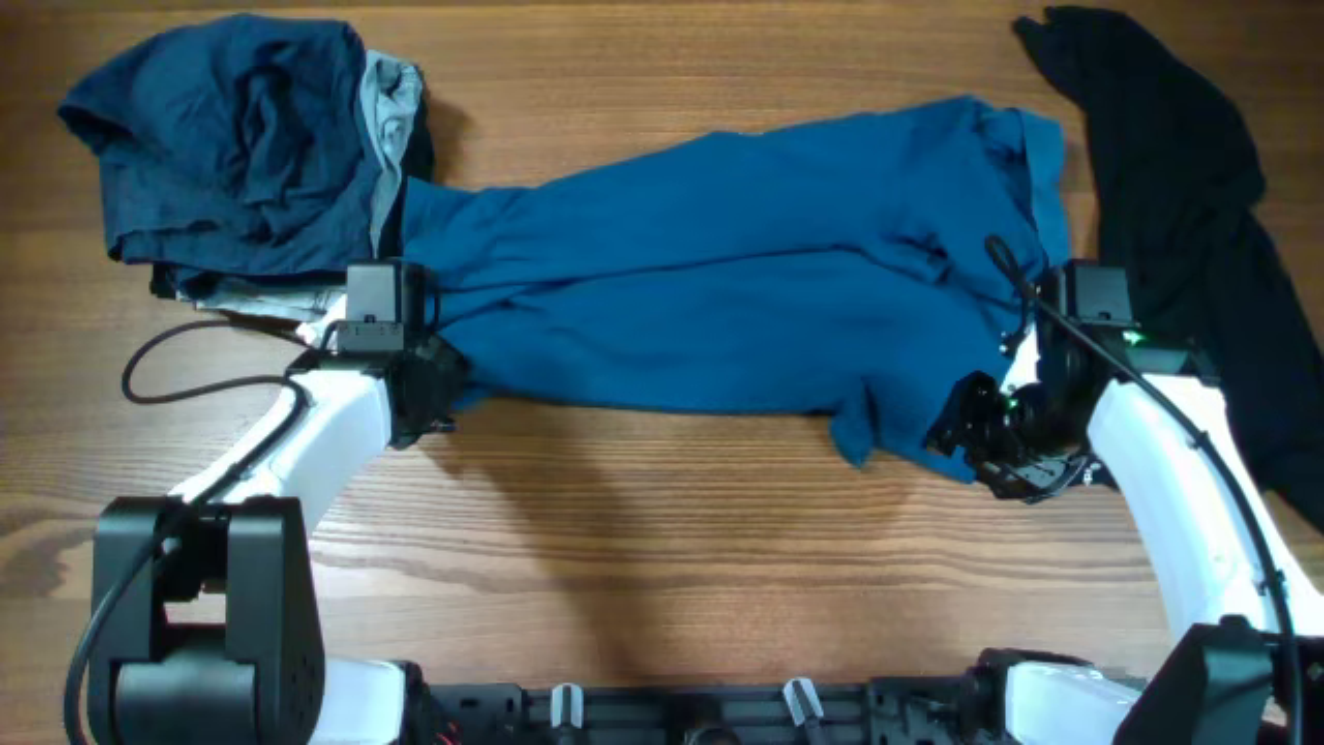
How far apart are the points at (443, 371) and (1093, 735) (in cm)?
56.7
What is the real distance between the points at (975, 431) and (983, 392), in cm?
3.5
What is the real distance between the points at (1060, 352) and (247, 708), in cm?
50.7
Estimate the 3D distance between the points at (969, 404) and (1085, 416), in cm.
15.9
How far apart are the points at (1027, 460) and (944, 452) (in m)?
0.066
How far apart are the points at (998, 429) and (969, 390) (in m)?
0.042
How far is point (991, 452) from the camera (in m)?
0.741
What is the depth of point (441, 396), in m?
0.826
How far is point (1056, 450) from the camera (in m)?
0.688
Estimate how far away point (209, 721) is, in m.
0.436
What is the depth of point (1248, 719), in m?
0.415
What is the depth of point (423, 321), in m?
0.743
